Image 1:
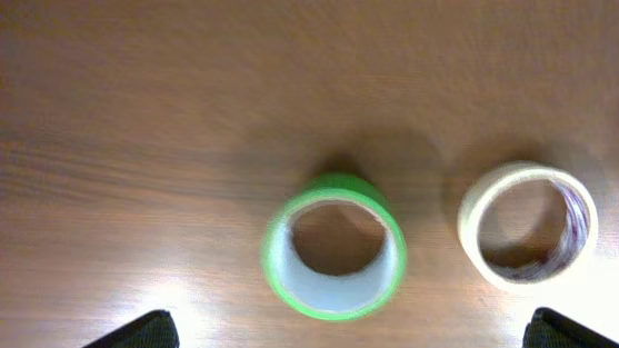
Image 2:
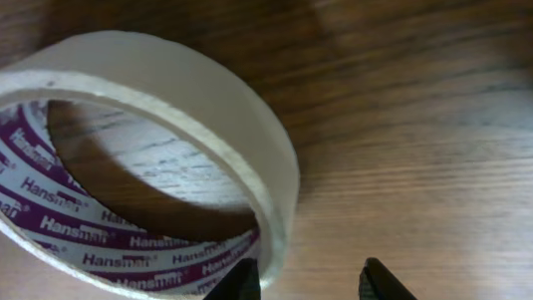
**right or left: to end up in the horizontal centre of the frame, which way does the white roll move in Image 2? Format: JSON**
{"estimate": "right"}

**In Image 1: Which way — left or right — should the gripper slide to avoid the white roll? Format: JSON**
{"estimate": "left"}

